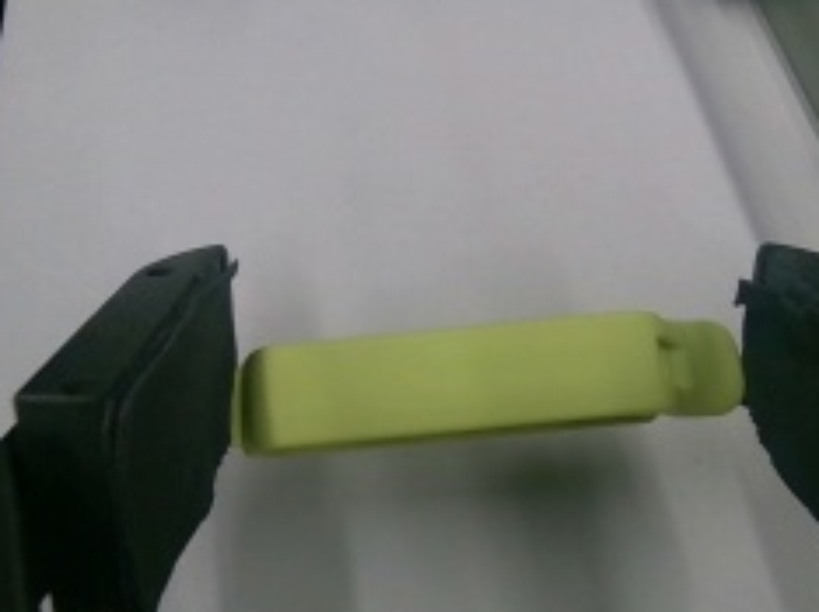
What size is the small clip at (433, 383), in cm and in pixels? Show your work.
Real span ≈ 5.6 cm
Endpoints: (236, 402), (738, 356)
Span in pixels = √((738 − 236)² + (402 − 356)²) = 504 px
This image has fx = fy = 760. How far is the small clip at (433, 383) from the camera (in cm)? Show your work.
Depth = focal length × real span ÷ span in pixels = 760 × 5.6 ÷ 504 = 8.4 cm
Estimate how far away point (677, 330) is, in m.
0.085
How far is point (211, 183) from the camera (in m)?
0.136
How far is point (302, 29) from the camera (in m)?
0.155
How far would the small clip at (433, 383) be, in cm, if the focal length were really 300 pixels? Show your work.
Depth = focal length × real span ÷ span in pixels = 300 × 5.6 ÷ 504 = 3.3 cm
